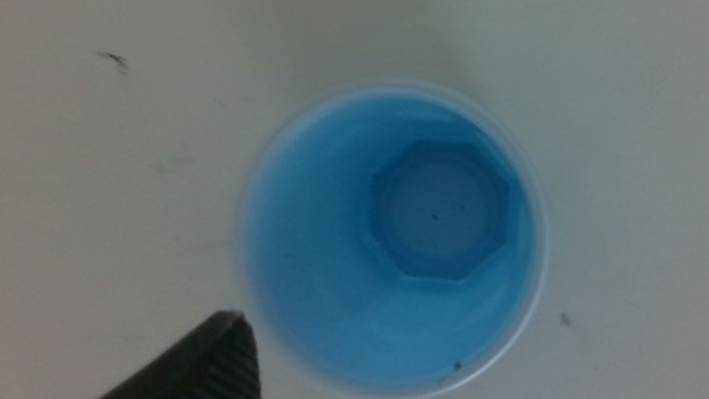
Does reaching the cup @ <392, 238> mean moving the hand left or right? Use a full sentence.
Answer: To center on the cup @ <392, 238>, the arm must translate left.
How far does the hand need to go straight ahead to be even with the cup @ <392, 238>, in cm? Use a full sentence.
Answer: In the gripper's forward direction, the gap from the tips to the cup @ <392, 238> measures 14 cm.
